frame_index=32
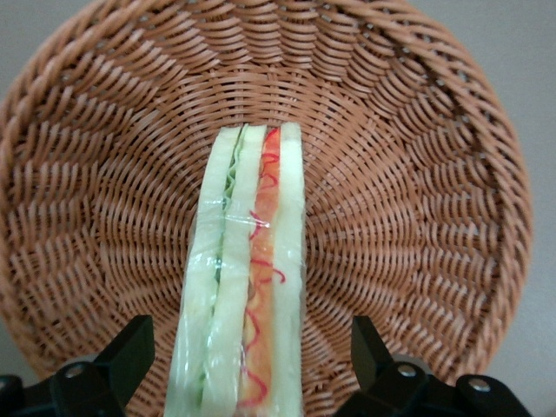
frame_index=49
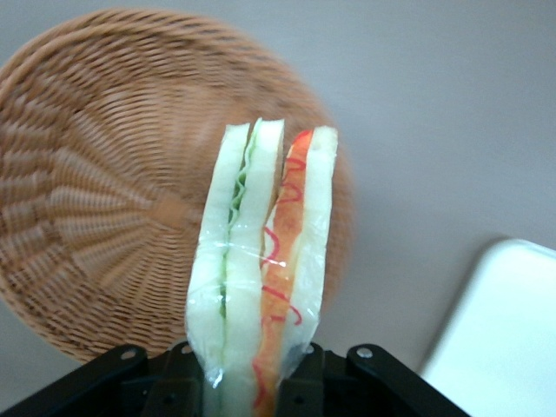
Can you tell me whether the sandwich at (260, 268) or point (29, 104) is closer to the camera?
sandwich at (260, 268)
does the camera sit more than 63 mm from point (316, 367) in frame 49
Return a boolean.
true
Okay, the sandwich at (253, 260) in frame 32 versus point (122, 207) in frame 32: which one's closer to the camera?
sandwich at (253, 260) in frame 32
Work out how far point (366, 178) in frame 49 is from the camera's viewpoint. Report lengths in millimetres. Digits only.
304
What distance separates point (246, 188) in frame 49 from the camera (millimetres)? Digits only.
132
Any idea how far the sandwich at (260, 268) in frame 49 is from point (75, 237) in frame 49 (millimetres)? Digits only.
259
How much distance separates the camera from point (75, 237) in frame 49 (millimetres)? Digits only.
302
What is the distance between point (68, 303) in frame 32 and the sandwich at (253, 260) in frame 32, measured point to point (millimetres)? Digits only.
147
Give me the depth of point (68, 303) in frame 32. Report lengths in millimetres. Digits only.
212
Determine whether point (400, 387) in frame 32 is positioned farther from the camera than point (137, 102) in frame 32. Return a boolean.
false
